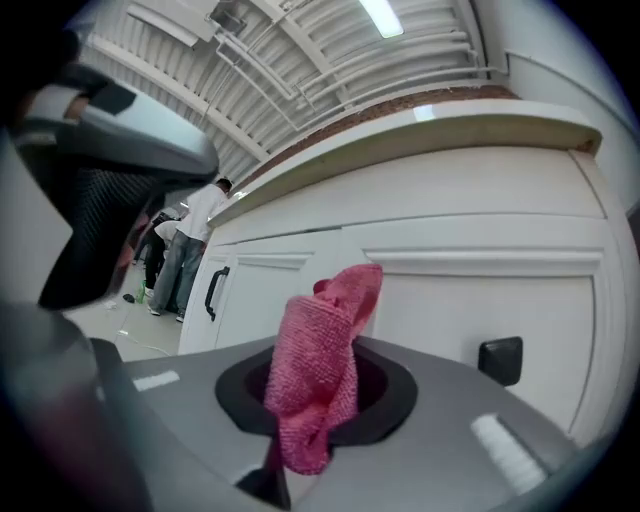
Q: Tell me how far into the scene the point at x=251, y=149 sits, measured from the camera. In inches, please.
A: 91.2 inches
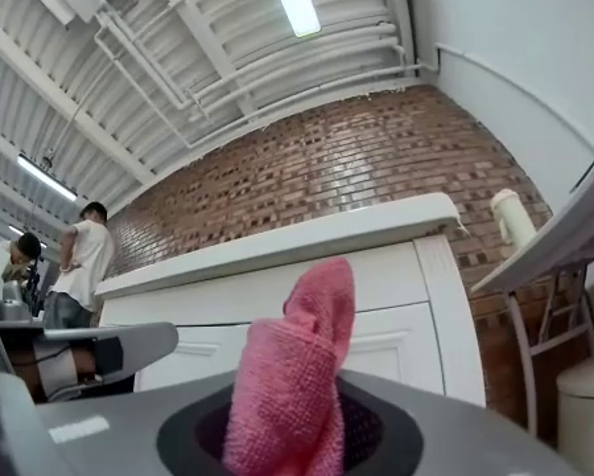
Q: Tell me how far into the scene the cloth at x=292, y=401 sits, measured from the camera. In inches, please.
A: 2.2 inches
